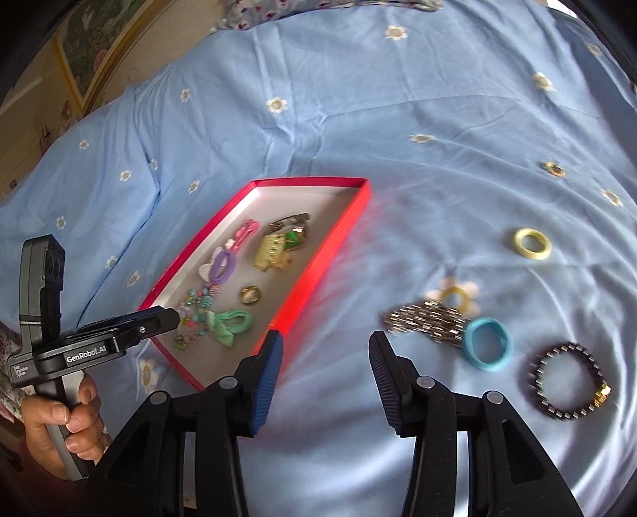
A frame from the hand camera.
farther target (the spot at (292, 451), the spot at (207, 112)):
spot at (207, 112)
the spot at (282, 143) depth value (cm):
48.4
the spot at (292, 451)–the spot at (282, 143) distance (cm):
54.2
